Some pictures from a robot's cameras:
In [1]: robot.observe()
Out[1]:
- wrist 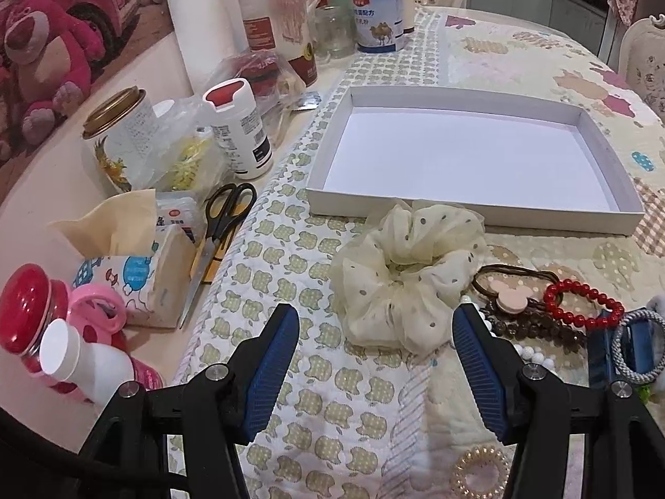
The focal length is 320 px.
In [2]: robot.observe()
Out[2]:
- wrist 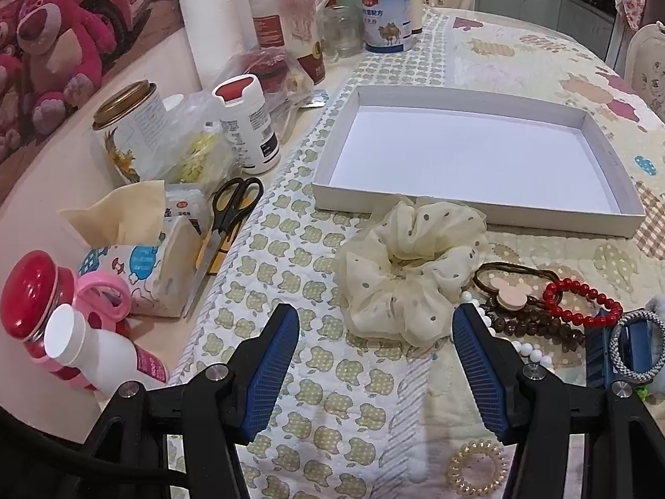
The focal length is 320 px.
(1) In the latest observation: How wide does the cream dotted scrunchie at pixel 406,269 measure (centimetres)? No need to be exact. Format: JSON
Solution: {"result_cm": 10}
